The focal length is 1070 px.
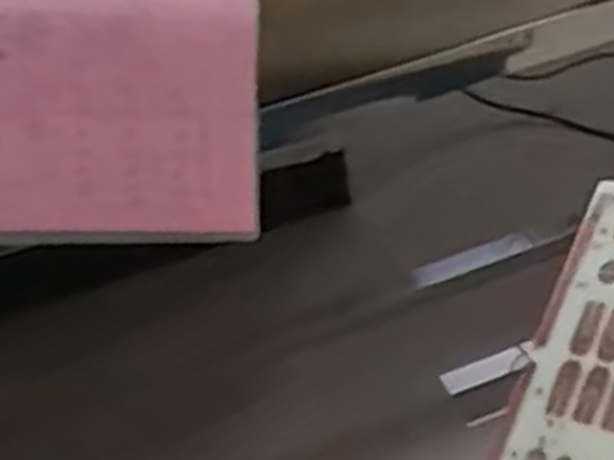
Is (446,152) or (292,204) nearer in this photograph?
(292,204)

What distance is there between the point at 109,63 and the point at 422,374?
2.491ft

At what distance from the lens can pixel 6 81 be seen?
1.536 feet

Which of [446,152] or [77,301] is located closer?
[77,301]

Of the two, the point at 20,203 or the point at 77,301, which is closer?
the point at 20,203

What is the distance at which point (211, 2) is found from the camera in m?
0.447

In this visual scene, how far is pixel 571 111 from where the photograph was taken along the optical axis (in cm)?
151.3

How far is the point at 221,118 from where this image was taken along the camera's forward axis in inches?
18.23

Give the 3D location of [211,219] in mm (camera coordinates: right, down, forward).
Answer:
(-42, -5, 478)

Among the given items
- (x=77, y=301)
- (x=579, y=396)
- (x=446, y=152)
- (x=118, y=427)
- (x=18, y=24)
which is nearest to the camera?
(x=579, y=396)

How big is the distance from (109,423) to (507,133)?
72.6 centimetres

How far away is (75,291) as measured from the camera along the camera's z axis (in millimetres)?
1320

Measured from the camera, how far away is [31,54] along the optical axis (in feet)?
1.507

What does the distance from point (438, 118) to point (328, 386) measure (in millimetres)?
449

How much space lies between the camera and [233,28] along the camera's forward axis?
451 millimetres

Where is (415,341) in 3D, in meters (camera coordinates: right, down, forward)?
(0.118, 0.120, 1.153)

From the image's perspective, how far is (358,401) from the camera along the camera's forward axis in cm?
113.8

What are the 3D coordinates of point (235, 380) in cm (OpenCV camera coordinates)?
(-7.2, 15.3, 109.5)

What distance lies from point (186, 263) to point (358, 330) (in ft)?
0.871

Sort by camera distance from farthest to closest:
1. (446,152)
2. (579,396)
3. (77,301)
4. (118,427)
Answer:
1. (446,152)
2. (77,301)
3. (118,427)
4. (579,396)

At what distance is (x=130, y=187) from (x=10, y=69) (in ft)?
0.232

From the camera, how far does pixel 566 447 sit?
0.365 m

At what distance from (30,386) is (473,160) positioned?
28.92 inches
